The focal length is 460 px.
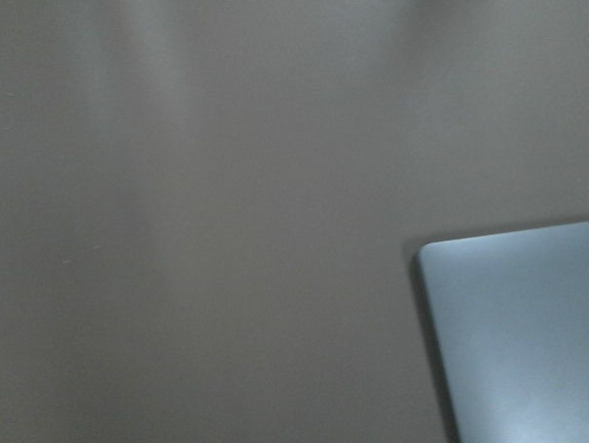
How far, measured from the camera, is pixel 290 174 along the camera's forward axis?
0.368m

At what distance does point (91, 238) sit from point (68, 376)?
0.100 m

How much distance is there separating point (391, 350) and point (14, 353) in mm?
273

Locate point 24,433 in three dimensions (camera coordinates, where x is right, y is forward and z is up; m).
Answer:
(-0.189, 0.324, -0.148)

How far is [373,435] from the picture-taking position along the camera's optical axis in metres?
0.332

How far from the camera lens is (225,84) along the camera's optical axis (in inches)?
14.99

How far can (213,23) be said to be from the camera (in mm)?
391

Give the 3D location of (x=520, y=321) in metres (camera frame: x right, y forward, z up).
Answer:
(0.168, 0.344, -0.074)

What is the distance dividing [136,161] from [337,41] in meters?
0.194

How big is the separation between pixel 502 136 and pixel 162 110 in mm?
279

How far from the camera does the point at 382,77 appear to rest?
388 mm

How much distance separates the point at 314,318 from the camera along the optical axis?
0.346 metres

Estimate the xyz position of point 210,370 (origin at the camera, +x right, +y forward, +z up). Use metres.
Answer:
(-0.061, 0.336, -0.108)

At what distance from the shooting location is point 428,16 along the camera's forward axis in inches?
15.83

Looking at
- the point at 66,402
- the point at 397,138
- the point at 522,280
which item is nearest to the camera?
the point at 66,402

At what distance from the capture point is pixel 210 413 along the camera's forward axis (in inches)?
13.02

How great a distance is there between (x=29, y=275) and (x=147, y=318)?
0.307ft

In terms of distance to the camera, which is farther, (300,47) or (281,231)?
(300,47)

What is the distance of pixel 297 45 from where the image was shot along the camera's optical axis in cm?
39.1

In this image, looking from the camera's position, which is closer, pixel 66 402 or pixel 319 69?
pixel 66 402

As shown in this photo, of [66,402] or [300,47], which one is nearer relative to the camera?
[66,402]

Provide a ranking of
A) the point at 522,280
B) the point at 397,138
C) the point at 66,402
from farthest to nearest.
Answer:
the point at 397,138, the point at 522,280, the point at 66,402

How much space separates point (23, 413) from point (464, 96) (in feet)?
1.365
